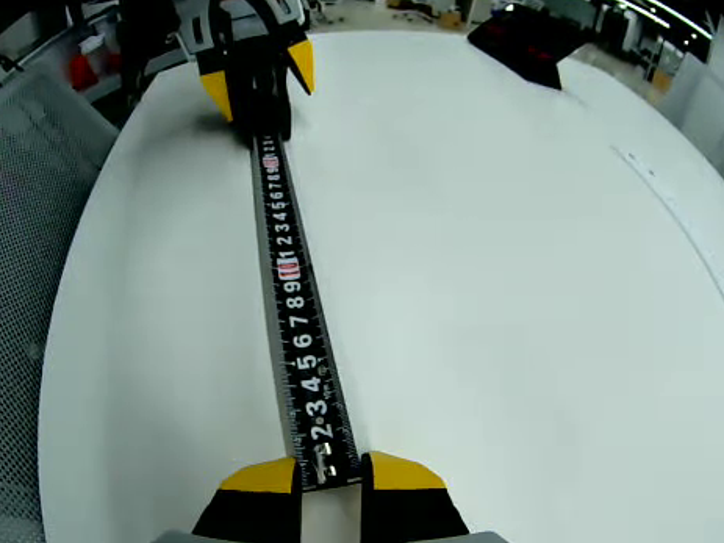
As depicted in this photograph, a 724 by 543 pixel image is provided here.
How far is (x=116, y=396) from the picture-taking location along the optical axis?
0.412 feet

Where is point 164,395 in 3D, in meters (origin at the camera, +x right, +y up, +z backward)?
(-0.093, -0.058, -0.130)

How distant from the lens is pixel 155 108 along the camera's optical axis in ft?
1.060

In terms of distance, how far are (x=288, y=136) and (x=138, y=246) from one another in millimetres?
146

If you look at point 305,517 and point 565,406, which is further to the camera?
point 565,406

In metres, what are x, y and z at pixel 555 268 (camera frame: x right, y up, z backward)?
(0.121, 0.004, -0.181)

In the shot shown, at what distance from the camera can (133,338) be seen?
5.74 inches

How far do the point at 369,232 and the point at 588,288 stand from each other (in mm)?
143

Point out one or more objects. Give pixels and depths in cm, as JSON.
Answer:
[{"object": "blade", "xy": [293, 302], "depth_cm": 15.4}]

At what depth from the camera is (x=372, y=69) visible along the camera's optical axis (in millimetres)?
345

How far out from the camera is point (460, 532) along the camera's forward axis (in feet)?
0.182

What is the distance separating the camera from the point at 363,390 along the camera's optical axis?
0.138 meters

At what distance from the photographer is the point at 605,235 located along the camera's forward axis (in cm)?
20.1

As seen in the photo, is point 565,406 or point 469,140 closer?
point 565,406

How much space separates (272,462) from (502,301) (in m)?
0.137

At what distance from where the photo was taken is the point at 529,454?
0.395ft

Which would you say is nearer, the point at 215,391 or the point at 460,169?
the point at 215,391

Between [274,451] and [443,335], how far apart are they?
0.094 meters
